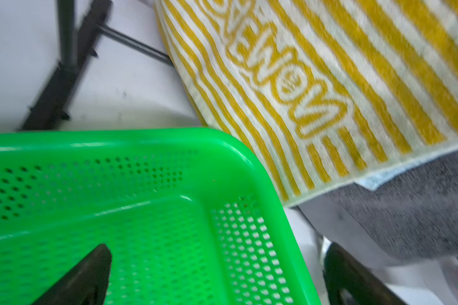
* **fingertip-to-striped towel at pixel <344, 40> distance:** 7 in
